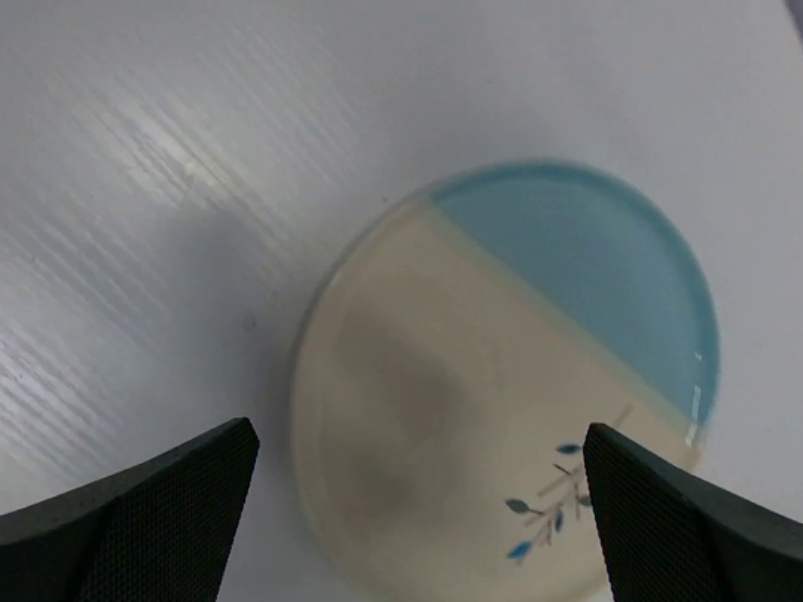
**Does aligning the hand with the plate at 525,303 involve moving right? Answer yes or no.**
Yes

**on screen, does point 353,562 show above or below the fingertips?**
Below

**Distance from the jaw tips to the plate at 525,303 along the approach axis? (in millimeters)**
92 millimeters

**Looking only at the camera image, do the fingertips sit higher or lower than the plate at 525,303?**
Lower

